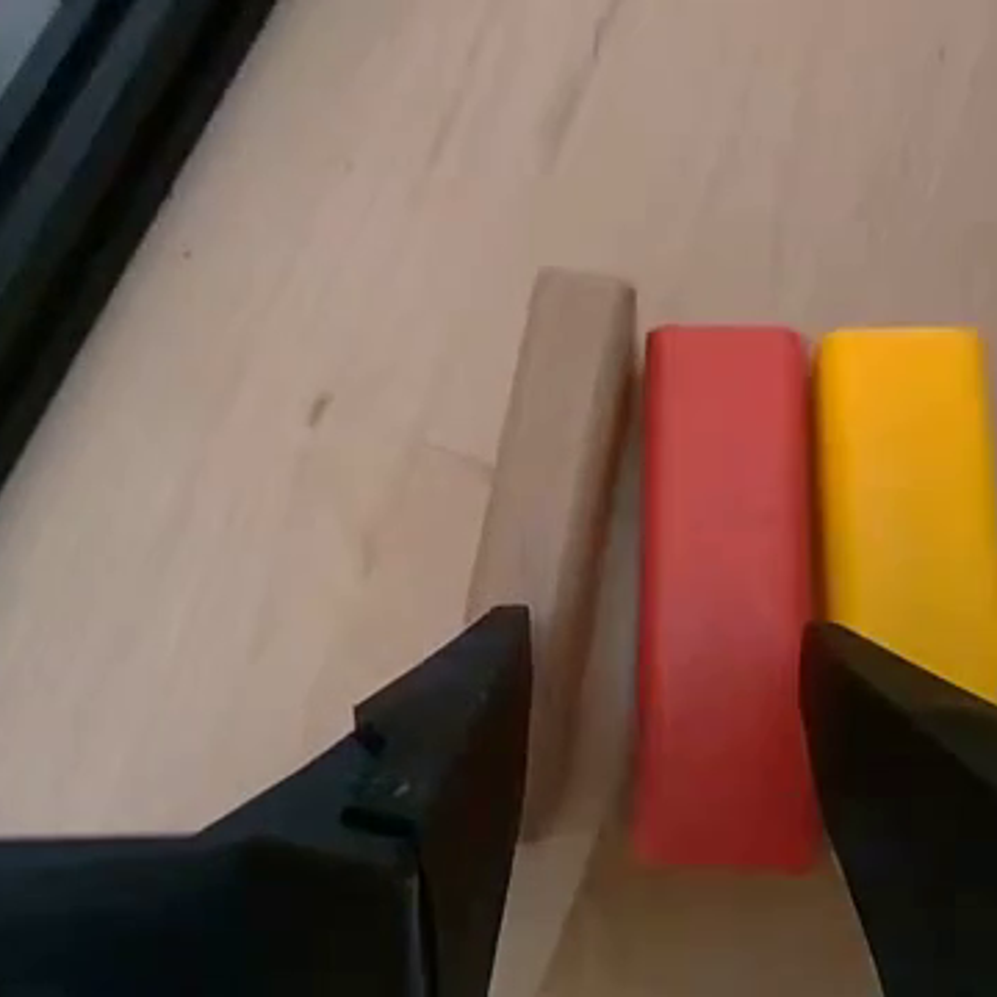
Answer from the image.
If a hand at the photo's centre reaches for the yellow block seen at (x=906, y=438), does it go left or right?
right
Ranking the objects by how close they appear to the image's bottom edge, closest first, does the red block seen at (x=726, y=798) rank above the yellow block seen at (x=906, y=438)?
yes
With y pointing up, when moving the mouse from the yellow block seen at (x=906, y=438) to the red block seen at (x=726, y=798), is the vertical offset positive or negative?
negative
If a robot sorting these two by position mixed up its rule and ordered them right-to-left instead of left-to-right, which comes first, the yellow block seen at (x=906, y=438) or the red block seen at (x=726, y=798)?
the yellow block
